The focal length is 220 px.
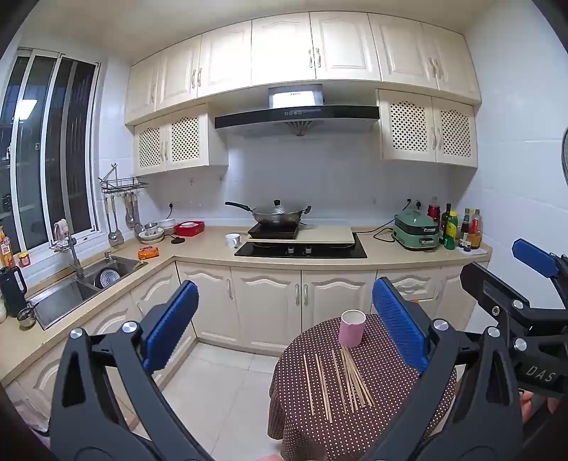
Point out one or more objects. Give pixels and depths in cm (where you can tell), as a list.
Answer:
- wok (280, 212): 127.7 cm
- green cooker (415, 230): 109.7 cm
- upright pink cup (352, 328): 58.6 cm
- small round table (355, 438)
- L-shaped kitchen counter (209, 248): 136.5 cm
- sink (67, 294)

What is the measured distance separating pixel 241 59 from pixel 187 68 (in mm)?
399

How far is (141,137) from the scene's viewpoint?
1393 millimetres

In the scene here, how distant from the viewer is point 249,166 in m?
1.618

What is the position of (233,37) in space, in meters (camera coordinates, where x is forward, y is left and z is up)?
(1.002, 0.333, 1.156)

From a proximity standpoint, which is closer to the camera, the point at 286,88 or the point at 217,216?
the point at 286,88

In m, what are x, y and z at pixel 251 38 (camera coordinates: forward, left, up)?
(0.990, 0.210, 1.106)

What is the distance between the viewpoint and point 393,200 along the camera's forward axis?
147.7 cm

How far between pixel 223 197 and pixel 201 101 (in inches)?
30.84

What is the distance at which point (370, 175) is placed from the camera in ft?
4.832

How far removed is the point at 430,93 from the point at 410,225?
82.9 centimetres

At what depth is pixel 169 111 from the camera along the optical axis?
127.7 cm

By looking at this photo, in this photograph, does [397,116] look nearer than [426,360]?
No

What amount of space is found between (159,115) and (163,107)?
15.8cm

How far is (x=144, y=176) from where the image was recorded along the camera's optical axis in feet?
5.104

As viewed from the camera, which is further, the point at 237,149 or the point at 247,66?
the point at 237,149

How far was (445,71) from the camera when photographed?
0.821m

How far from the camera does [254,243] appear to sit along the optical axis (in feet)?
4.634
